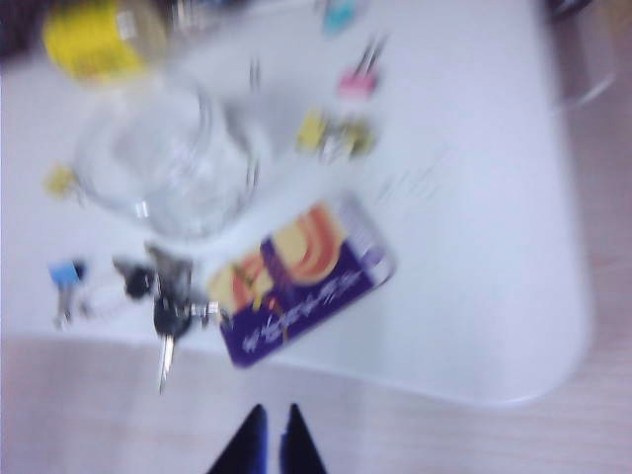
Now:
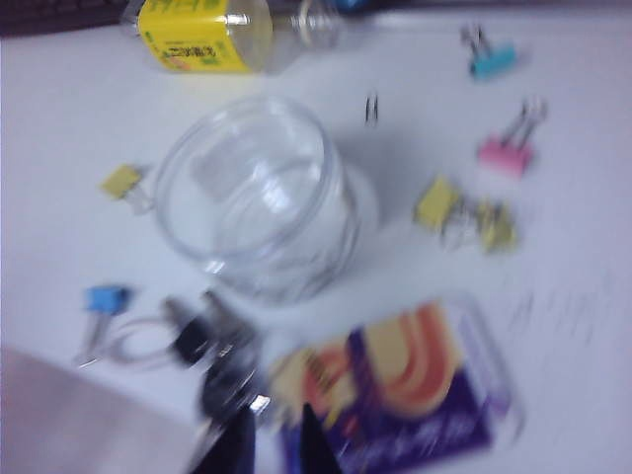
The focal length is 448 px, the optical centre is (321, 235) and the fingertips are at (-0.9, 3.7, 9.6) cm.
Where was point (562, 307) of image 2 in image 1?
[412, 179]
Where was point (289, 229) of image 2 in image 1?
[186, 163]
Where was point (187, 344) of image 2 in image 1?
[134, 283]
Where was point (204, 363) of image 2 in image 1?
[154, 296]
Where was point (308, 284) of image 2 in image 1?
[226, 218]
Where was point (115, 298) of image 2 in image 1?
[74, 269]
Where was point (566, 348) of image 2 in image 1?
[419, 206]
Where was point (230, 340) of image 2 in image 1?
[171, 273]
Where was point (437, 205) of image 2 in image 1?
[311, 132]
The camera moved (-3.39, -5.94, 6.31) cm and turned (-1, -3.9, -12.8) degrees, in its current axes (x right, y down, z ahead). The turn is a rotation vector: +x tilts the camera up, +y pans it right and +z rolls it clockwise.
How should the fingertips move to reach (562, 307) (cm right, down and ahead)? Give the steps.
Same point in image 1: (412, 179)
Lens distortion: small
Without the rotation = (412, 179) rotated by (1, 3.9, 12.8) degrees = (456, 195)
Disparity in y = 195 - 307 = -112 px
Pixels from centre = 195 - 235 = -40 px
Depth = (focal length × move down - pixels from centre × move ahead) / disparity = (448 × (-5.94) - (-40) × 6.31) / (-112) = (-2661.12 - (-252.4)) / (-112) = -2408.72 / (-112) = 21.5 cm
Right of the camera = (x - centre x) × depth / focal length = (562 - 321) × 21.5 / 448 = 11.6 cm
Down from the camera = (y - centre y) × depth / focal length = (307 - 235) × 21.5 / 448 = 3.5 cm
Offset = (right, down, depth) - fingertips = (11.6, 3.5, 21.5) - (-0.9, 3.7, 9.6) = (12.5, -0.2, 11.9) cm
Between the fingers? no
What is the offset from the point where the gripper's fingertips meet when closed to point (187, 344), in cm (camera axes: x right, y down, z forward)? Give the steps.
Same point in image 1: (134, 283)
Lens distortion: small
Without the rotation = (134, 283) rotated by (1, 3.9, 12.8) degrees = (164, 236)
Disparity in y = 236 - 344 = -108 px
Pixels from centre = 236 - 235 = 1 px
Depth = (focal length × move down - pixels from centre × move ahead) / disparity = (448 × (-5.94) - 1 × 6.31) / (-108) = (-2661.12 - 6.31) / (-108) = -2667.43 / (-108) = 24.7 cm
Right of the camera = (x - centre x) × depth / focal length = (187 - 321) × 24.7 / 448 = -7.4 cm
Down from the camera = (y - centre y) × depth / focal length = (344 - 235) × 24.7 / 448 = 6.0 cm
Offset = (right, down, depth) - fingertips = (-7.4, 6.0, 24.7) - (-0.9, 3.7, 9.6) = (-6.5, 2.3, 15.1) cm
Between the fingers? no
